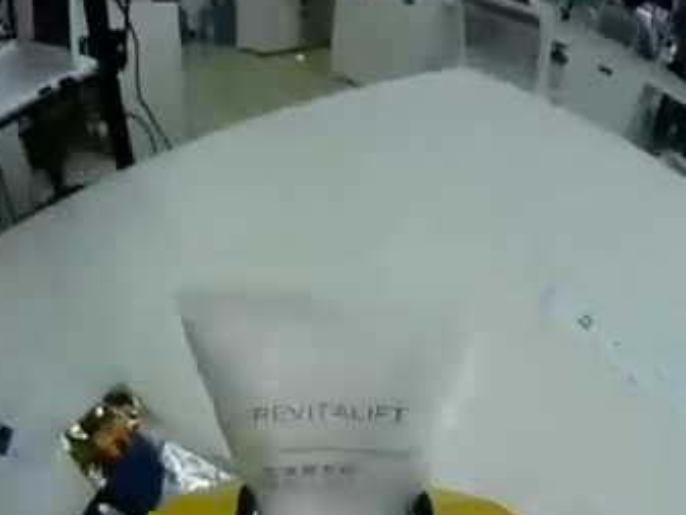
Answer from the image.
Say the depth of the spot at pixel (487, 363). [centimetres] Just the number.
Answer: 29.4
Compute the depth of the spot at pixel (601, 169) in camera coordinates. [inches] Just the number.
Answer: 22.9
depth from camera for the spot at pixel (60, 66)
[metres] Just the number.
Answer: 0.369
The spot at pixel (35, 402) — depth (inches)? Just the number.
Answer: 9.3
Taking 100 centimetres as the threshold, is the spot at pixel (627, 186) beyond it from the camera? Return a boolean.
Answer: False
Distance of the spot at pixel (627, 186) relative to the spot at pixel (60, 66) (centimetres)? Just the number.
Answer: 77.3
